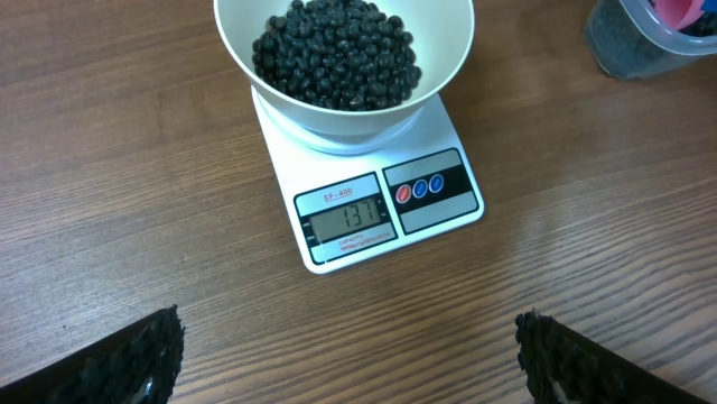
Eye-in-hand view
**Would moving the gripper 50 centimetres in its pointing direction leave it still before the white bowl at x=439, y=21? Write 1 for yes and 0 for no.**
0

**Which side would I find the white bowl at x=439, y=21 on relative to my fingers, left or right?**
Going by the photo, right.

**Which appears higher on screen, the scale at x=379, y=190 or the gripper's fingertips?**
The scale at x=379, y=190 is higher in the image.

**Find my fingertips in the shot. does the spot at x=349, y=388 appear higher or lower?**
The spot at x=349, y=388 is lower in the shot.

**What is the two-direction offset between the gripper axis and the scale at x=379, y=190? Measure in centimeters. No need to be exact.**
Move the gripper 2 centimetres right and 4 centimetres down.

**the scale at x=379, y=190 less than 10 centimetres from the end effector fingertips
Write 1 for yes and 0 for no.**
0

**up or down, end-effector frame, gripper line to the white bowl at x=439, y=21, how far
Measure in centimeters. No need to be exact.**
7 centimetres up in the tool frame.

